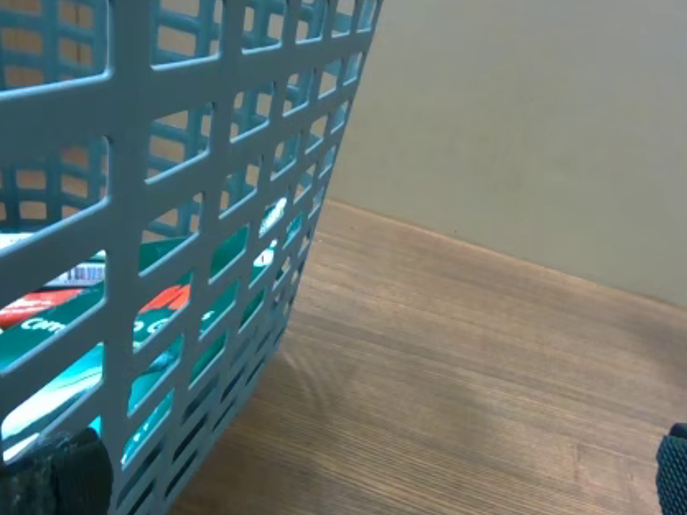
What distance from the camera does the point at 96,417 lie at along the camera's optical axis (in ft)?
0.417

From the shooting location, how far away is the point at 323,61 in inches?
7.96

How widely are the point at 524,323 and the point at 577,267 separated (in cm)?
15.8

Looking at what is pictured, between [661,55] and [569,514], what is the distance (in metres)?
0.429

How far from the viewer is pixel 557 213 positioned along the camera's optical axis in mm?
586

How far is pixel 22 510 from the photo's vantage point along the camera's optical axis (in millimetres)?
72

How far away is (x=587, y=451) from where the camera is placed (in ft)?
1.176

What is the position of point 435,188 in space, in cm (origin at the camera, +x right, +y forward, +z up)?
(10.8, 61.9, 8.0)

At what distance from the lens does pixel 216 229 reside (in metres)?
0.159

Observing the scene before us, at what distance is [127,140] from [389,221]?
1.806 feet

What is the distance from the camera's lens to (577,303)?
55.0 cm

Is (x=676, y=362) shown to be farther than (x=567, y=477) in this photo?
Yes

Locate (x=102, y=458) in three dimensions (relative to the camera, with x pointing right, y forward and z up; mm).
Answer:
(-40, 91, -33)

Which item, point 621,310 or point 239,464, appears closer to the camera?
point 239,464

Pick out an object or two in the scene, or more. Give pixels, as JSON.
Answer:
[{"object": "basket wall", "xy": [190, 168]}]

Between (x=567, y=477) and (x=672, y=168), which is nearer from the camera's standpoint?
(x=567, y=477)

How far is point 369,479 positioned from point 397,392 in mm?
81

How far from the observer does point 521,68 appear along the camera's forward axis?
1.756 feet
